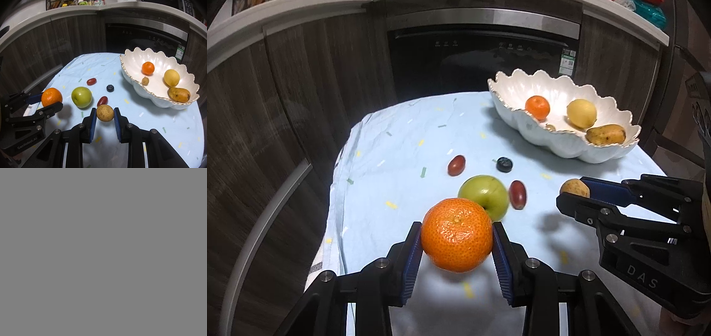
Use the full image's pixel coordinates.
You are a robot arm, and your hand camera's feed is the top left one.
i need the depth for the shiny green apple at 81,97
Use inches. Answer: Roughly 6.4 in.
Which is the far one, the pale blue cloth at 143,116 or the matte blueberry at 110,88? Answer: The matte blueberry.
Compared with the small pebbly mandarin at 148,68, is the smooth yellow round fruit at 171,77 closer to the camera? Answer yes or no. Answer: Yes.
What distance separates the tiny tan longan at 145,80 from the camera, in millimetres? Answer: Roughly 209 mm.
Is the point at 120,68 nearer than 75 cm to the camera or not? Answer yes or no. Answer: Yes.
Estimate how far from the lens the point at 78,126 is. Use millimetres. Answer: Roughly 73 mm.
